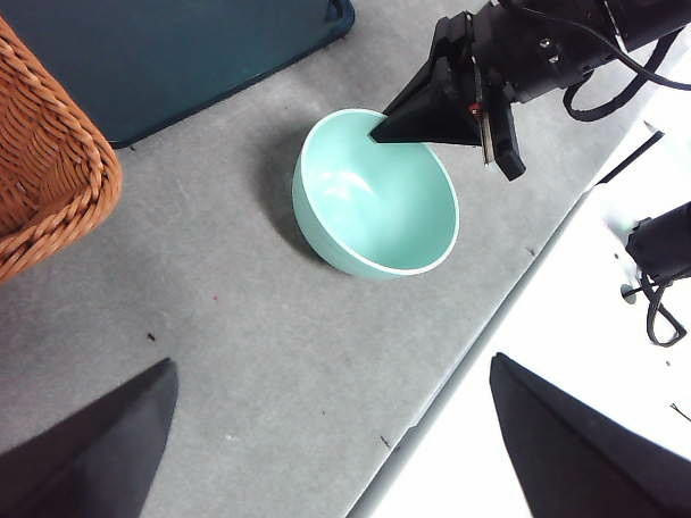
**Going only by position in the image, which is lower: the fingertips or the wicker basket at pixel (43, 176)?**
The fingertips

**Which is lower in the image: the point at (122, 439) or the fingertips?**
The point at (122, 439)

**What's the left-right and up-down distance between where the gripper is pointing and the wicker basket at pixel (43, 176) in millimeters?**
156 millimetres left / 9 millimetres up

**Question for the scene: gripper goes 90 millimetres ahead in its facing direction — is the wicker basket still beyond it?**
Yes

